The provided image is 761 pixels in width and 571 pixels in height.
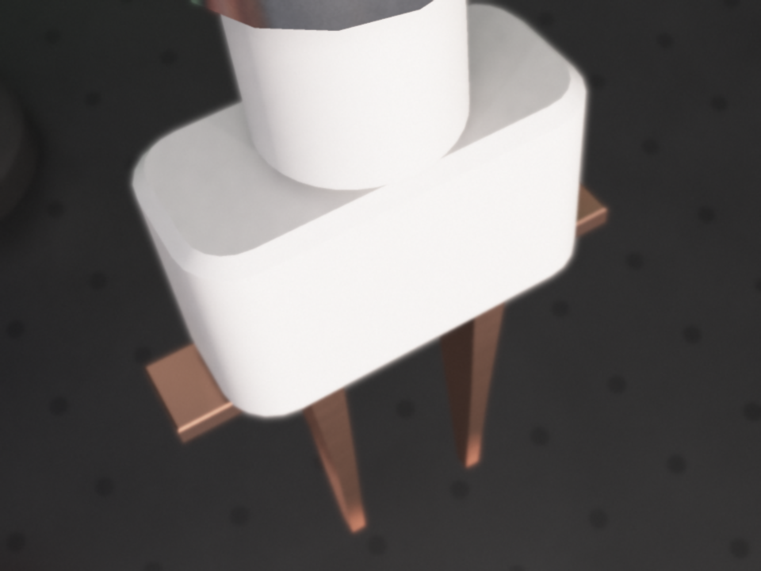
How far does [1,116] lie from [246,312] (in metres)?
0.390

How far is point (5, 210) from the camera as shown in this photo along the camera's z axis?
56.8 centimetres

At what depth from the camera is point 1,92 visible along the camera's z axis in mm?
561

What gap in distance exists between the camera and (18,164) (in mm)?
558

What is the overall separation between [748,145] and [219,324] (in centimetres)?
44.4

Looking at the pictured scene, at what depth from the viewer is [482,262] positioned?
246mm

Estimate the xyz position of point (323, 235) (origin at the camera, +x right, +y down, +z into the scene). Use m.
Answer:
(-0.011, -0.010, 0.213)

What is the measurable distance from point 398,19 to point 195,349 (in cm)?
11.4

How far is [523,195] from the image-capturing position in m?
0.237

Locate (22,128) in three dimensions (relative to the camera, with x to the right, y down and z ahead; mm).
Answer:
(-186, -81, 558)

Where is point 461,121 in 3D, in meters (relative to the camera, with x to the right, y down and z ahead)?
(0.016, -0.033, 0.217)

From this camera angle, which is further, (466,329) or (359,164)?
(466,329)

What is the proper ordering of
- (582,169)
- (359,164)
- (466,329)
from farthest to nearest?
(582,169)
(466,329)
(359,164)

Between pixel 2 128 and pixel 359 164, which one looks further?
pixel 2 128

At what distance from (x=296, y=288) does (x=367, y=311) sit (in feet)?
0.077

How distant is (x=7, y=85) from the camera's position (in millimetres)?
564

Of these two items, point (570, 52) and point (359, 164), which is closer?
point (359, 164)

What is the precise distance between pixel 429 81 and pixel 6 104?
41.8 centimetres

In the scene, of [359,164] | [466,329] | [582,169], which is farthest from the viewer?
[582,169]

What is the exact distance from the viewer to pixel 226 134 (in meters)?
0.229

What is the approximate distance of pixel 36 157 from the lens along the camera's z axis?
58.1 cm

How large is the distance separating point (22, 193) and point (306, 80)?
1.385 feet

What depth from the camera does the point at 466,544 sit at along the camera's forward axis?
0.518 m
